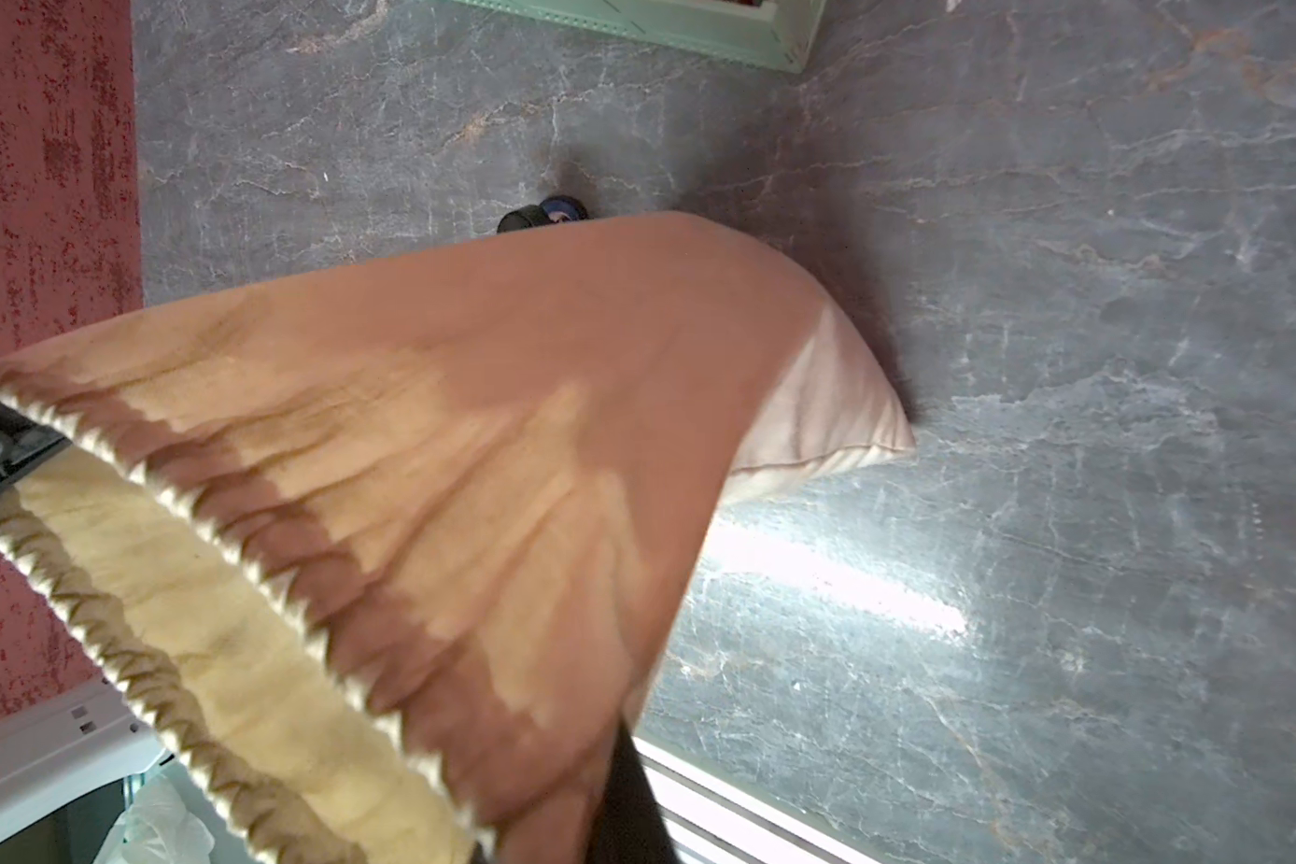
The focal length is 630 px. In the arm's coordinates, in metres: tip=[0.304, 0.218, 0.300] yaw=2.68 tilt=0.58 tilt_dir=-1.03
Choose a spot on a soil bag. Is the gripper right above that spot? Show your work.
Soil bag: at (223, 635)
Going straight down, the gripper lands at: (824, 402)
Error right in the picture ≈ -0.085 m
Error up in the picture ≈ -0.009 m
Picture right, in the arm's axes = (cos(yaw), sin(yaw)) = (cos(2.68), sin(2.68)) = (-0.895, 0.445)
Picture up, in the arm's axes = (-sin(yaw), cos(yaw)) = (-0.445, -0.895)
Move = error right · picture right + error up · picture up = -0.085 · (-0.895, 0.445) + (-0.009) · (-0.445, -0.895) = (0.080, -0.030) m
New position = tip + move = (0.304, 0.218) + (0.080, -0.030) = (0.384, 0.188) m
Length of the move = √(0.080² + (-0.030)²) = 0.085 m
Lined up (within 0.02 m)? 0.085 ≥ 0.02, so no
